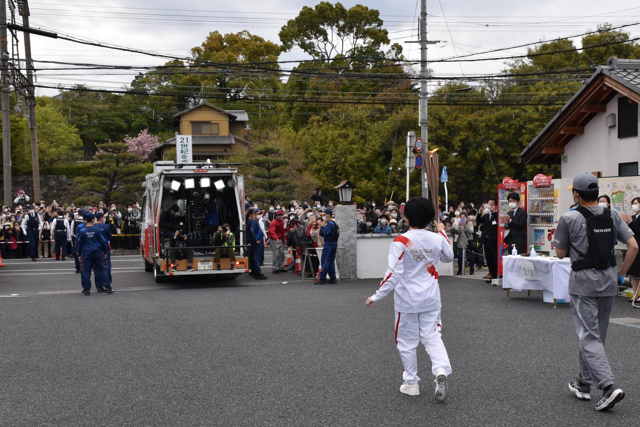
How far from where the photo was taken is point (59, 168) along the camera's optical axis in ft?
159

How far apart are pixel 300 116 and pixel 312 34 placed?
738 cm

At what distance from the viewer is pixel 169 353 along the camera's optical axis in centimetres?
868

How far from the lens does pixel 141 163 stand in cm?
3787

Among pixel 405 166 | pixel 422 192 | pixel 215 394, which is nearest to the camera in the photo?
pixel 215 394

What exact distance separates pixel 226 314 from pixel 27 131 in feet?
141

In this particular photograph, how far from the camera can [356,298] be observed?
14.4m

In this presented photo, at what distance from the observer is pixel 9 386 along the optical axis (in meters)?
7.10

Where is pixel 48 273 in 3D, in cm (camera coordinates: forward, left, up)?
(2141, 814, -180)

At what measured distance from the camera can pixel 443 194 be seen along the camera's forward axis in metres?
39.5

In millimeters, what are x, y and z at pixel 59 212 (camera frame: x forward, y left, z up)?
(27013, 9835, 31)

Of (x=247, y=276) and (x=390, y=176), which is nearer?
(x=247, y=276)

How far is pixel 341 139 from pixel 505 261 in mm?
29378

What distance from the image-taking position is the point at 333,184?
42.4 m

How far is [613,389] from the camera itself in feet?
19.3

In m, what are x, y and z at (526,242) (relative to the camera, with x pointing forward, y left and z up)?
(15.12, -4.33, -0.62)

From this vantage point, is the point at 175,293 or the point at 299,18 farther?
the point at 299,18

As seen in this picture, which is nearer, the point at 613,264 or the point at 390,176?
the point at 613,264

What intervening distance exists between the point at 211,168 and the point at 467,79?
13.9m

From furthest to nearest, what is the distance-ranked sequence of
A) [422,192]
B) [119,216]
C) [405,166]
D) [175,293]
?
[405,166]
[119,216]
[422,192]
[175,293]

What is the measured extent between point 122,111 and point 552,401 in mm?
57594

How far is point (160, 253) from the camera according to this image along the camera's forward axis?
17.6 meters

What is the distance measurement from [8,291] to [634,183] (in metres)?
14.0
